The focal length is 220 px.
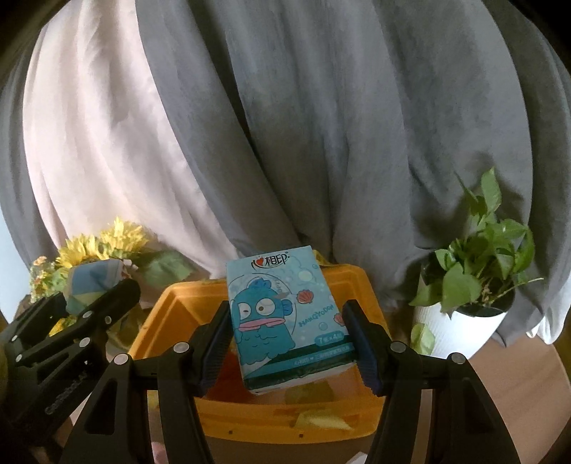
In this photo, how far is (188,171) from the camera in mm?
340

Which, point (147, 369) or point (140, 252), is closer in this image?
point (147, 369)

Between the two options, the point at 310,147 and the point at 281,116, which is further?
the point at 310,147

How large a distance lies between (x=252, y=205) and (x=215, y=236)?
0.14 m

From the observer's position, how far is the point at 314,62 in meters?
0.21

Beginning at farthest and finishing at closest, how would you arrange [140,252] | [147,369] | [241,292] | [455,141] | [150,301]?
[150,301], [140,252], [455,141], [241,292], [147,369]

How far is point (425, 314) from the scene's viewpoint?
0.20 metres

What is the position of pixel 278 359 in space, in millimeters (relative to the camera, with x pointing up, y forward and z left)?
(-47, 82, 5)

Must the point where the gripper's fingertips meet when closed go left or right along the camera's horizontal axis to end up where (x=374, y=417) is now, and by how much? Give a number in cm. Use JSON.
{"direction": "right", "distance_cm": 6.6}

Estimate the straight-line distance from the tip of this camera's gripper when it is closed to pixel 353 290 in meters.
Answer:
0.15

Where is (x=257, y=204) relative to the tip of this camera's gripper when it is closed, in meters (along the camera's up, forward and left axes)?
(0.091, 0.154, 0.043)

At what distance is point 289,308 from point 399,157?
0.21 meters

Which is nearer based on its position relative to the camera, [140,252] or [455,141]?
[455,141]

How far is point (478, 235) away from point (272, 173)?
257 millimetres

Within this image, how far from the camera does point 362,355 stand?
0.08 meters

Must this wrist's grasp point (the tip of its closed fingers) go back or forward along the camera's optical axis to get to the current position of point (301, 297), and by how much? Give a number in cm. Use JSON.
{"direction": "back", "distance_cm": 2.9}

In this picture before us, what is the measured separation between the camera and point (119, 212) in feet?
1.03

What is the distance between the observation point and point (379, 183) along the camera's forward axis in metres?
0.22

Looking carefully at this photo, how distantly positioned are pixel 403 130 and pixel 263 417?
308 millimetres

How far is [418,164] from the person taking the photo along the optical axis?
280 mm

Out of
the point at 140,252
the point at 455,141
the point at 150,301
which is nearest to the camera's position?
the point at 455,141

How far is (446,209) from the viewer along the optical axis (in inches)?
10.81

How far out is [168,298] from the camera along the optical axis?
0.922ft

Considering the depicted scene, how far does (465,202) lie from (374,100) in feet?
0.68

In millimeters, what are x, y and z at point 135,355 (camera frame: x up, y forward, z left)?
(-129, 187, 181)

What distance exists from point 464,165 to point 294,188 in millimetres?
233

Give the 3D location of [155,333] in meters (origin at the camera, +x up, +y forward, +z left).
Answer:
(-0.114, 0.232, 0.176)
